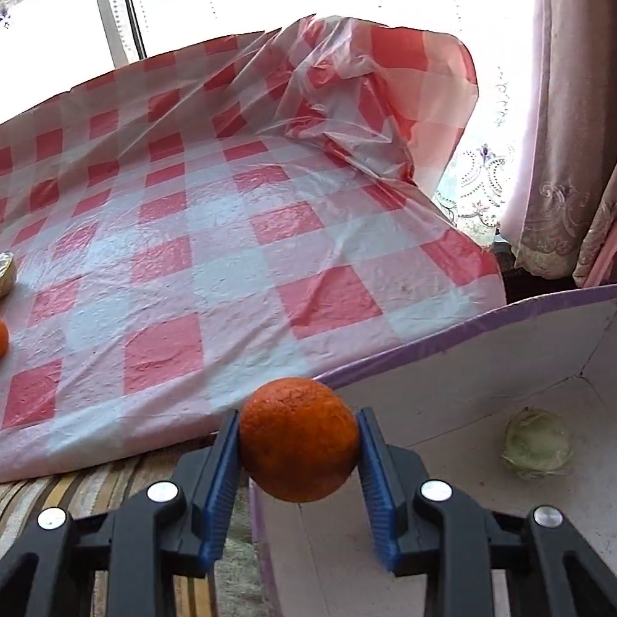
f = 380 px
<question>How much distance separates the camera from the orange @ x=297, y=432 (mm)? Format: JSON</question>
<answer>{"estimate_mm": 100}</answer>
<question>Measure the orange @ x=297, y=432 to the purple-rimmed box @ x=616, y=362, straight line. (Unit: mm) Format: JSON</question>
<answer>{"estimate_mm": 311}</answer>
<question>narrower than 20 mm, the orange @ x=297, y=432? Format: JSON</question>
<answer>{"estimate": false}</answer>
